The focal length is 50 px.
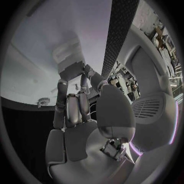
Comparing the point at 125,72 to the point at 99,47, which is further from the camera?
the point at 125,72

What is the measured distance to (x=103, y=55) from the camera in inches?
5.50

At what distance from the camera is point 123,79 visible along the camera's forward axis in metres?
2.681

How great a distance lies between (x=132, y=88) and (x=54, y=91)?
10.692ft

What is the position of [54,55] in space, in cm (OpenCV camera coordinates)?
(-7.3, -5.8, 8.0)

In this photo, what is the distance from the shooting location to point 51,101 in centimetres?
26.2

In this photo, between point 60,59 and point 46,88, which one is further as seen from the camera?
point 46,88

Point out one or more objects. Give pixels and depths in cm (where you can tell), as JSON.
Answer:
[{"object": "gear", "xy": [43, 101]}, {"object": "raised block", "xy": [70, 61], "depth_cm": 10.3}]

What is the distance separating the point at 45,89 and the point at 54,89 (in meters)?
0.035

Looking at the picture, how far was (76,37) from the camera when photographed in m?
0.073

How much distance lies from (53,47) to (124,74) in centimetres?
268.4

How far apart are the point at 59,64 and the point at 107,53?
0.451ft

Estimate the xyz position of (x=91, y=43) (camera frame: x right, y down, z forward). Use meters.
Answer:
(0.002, -0.084, 0.094)

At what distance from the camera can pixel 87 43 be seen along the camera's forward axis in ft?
0.298

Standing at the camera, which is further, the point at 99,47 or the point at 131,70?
the point at 131,70

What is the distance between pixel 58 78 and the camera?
143 millimetres

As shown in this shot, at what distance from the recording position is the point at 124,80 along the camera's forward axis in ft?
8.787

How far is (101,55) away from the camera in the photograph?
0.440 ft
